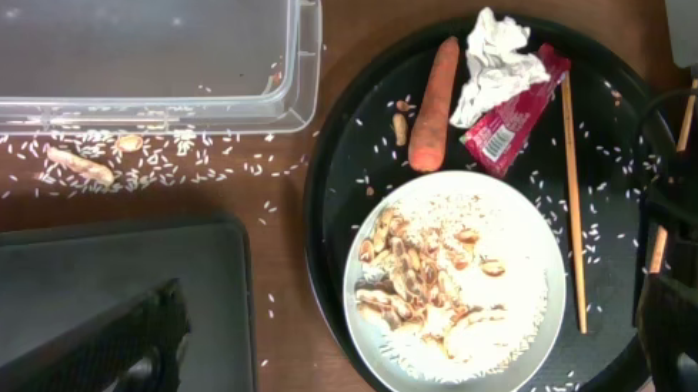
1. How far does the arm still need to advance before the fingertips are even with the beige scrap at (x=94, y=171)?
[A] 23 cm
[B] 45 cm
[A]
2. For alignment with the white tissue at (x=507, y=71), would you move the gripper left or right?
[A] right
[B] left
[A]
3. How far must the end effector move forward until its tips are level with the white tissue at (x=507, y=71)?
[A] 17 cm
[B] 32 cm
[B]
4. Is the red wrapper at (x=494, y=138) beyond where the jaws end up after a 60 cm advance along their pointing direction?
[A] Yes
[B] No
[B]
5. What's the left-right separation from the fingertips to the red wrapper at (x=494, y=138)?
[A] 7 cm to the left
[B] 7 cm to the right
[B]
6. How deep is the carrot at (x=431, y=127) relative to the fingertips, in the gripper's pointing direction?
[A] 28 cm
[B] 7 cm
[C] 12 cm
[D] 18 cm
[A]
7. Please estimate the fingertips' distance from the round black tray at (x=357, y=158).
[A] 4 cm
[B] 30 cm
[C] 7 cm
[D] 15 cm
[B]
